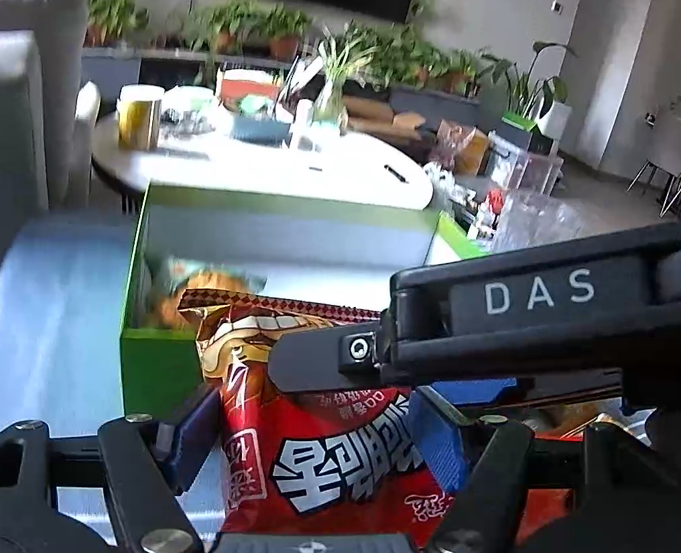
- camera range to the point at (x=127, y=524): 0.06 m
- proximity winner the point at (x=36, y=385) vs the point at (x=435, y=328): the point at (x=435, y=328)
- deeper object, the point at (x=287, y=23) vs the point at (x=628, y=102): the point at (x=628, y=102)
- the point at (x=320, y=27) range from camera: 2.30 m
- the point at (x=611, y=42) depth from viewpoint: 3.36 m
- dist the point at (x=435, y=328) to the point at (x=628, y=102): 4.41 m
- distance from the point at (x=611, y=42) to the point at (x=36, y=385): 4.41 m
